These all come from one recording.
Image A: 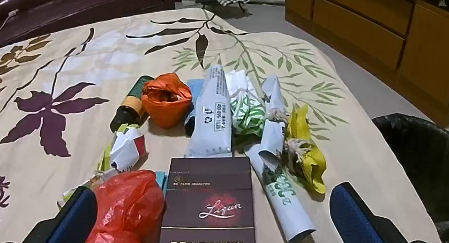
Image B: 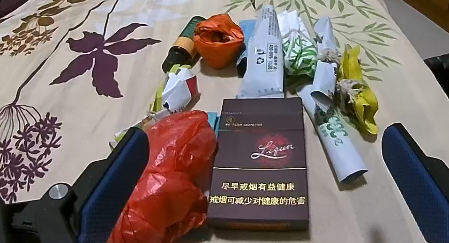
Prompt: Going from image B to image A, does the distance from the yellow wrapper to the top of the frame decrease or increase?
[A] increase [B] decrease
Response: [A] increase

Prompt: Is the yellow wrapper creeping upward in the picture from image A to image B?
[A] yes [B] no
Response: [A] yes

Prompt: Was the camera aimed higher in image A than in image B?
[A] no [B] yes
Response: [B] yes

